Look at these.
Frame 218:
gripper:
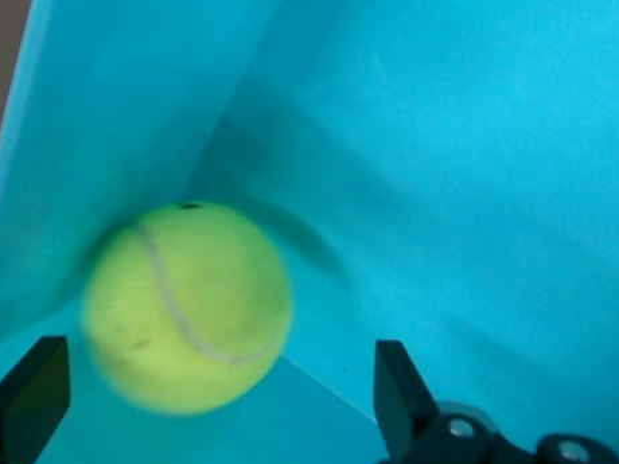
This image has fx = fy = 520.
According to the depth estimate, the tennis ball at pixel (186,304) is 5.8 in from the camera.
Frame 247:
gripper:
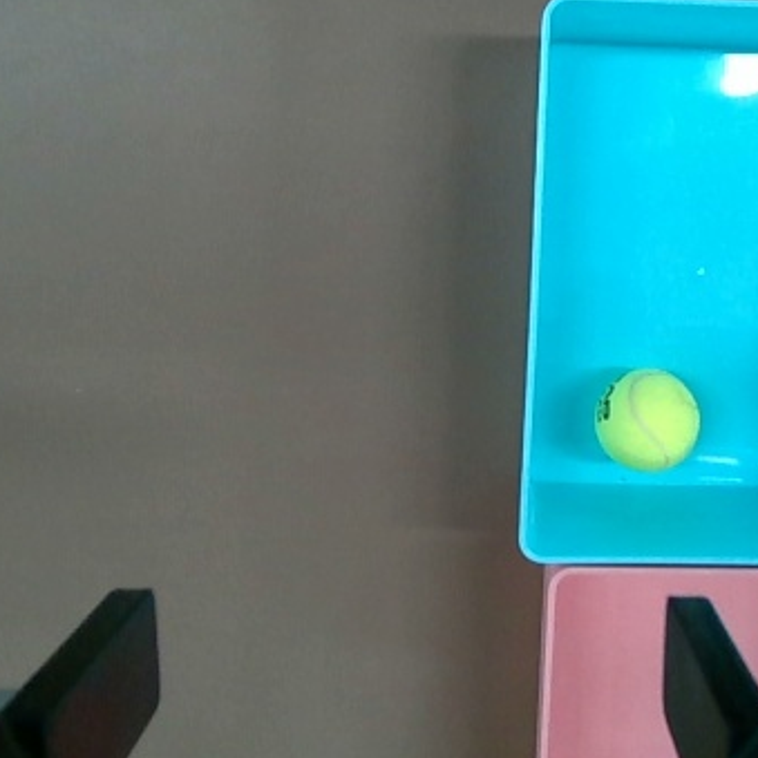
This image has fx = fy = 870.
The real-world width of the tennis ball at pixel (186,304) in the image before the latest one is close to 2.5 in.
